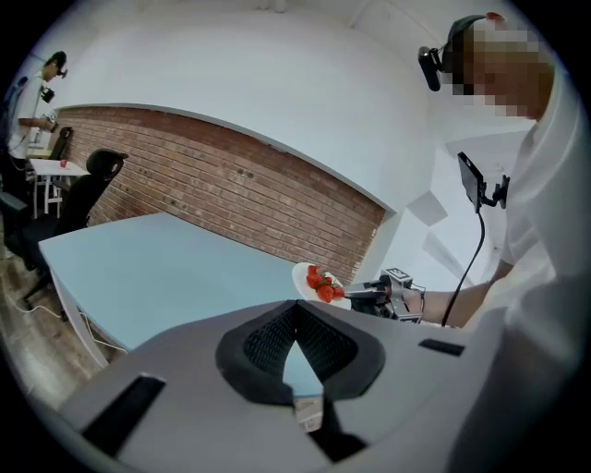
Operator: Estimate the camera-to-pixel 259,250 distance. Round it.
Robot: Roughly 94cm.
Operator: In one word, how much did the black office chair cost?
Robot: Unknown
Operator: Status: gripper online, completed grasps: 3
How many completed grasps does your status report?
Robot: 3 grasps
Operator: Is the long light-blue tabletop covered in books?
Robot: No, there are no books on the light-blue tabletop.
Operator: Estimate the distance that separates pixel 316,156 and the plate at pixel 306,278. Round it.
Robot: Roughly 71cm.
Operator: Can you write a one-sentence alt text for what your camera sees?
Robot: A fisheye view past a dark gripper shows a light-blue table, a white plate with red items, a brick wall and people wearing head-mounted gear.
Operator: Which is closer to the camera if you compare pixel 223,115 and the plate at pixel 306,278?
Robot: The plate at pixel 306,278.
